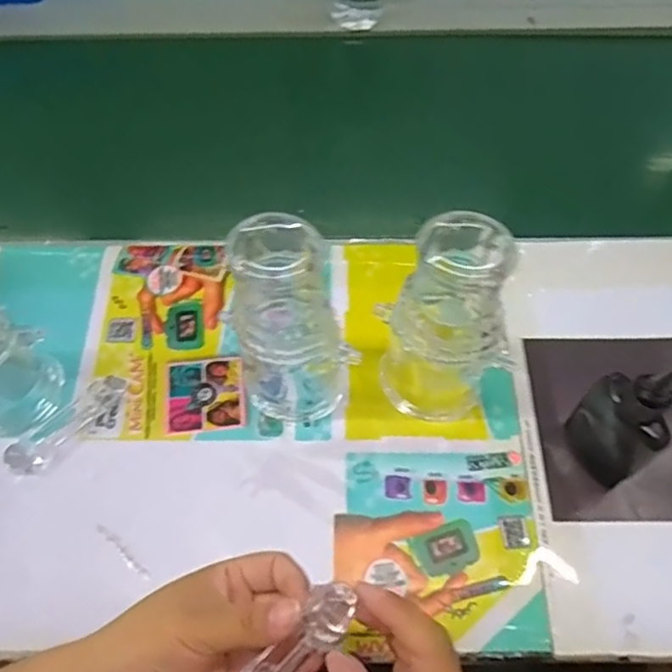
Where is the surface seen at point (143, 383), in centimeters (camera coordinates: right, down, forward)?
(-15.2, 3.7, 48.9)

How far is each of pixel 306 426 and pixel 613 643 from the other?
0.821 feet

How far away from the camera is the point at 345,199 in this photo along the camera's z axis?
101.6cm

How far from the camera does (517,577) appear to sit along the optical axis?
1.379ft

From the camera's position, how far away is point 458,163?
981mm

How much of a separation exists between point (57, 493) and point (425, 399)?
0.930 ft

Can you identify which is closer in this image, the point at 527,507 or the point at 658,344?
the point at 527,507

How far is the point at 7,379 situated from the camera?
478 mm

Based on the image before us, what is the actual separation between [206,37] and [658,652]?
2.610 feet

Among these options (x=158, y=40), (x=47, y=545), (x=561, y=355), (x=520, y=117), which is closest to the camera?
(x=47, y=545)

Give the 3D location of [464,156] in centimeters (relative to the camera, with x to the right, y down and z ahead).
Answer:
(20.2, -28.2, 97.4)

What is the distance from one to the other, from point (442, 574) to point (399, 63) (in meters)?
0.696

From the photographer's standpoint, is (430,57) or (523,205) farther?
(523,205)

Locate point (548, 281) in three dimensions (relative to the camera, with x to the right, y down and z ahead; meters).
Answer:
(0.181, -0.047, 0.529)

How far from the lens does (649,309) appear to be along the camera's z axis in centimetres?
52.4

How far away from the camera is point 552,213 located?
1.012 metres

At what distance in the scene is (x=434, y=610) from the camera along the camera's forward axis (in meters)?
0.411

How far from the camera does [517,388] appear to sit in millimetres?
483

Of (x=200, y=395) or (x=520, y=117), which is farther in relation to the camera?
(x=520, y=117)

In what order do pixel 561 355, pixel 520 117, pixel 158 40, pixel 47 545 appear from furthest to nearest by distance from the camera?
pixel 520 117 → pixel 158 40 → pixel 561 355 → pixel 47 545

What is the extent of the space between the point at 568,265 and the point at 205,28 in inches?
21.42

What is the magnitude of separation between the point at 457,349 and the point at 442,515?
132 millimetres

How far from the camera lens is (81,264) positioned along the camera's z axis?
21.35 inches
